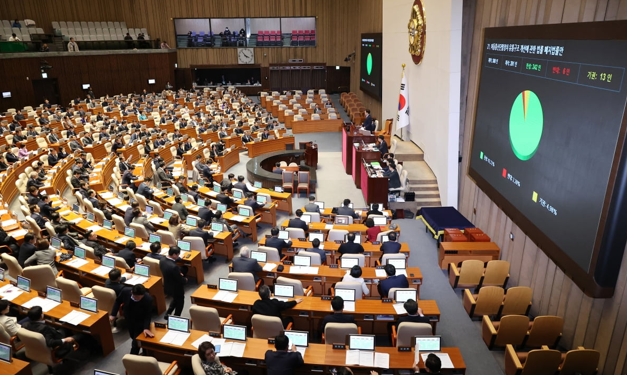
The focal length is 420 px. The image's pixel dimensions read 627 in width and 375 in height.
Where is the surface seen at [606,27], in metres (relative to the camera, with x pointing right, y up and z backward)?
(3.59, 1.97, -5.22)

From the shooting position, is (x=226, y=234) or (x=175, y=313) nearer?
(x=175, y=313)

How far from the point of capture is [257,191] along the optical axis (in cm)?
1236

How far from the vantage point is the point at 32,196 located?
1008 centimetres

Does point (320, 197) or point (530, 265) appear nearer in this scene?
point (530, 265)

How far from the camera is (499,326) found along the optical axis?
21.0ft

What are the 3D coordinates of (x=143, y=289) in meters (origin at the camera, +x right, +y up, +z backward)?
(-2.25, -1.36, -5.62)

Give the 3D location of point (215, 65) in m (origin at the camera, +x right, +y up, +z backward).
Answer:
(-7.54, 9.38, -32.52)

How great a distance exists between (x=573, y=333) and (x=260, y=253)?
17.3ft

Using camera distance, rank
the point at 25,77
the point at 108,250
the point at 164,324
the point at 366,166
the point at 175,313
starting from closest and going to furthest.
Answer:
the point at 164,324, the point at 175,313, the point at 108,250, the point at 366,166, the point at 25,77

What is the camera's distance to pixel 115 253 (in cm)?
888

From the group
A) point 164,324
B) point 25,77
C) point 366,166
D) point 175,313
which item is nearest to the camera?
point 164,324

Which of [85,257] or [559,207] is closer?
[559,207]

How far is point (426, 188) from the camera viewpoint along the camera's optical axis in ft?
41.8

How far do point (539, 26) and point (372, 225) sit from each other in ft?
16.1

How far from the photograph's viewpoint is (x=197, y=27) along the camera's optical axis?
33.6 m

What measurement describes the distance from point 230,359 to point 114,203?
687cm

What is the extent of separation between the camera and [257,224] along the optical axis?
1165 cm

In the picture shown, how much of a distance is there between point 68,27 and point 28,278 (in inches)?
1092

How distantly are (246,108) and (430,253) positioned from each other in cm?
1741

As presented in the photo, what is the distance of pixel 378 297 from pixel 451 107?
19.2ft

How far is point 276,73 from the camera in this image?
1315 inches

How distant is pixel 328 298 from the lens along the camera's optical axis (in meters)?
6.67
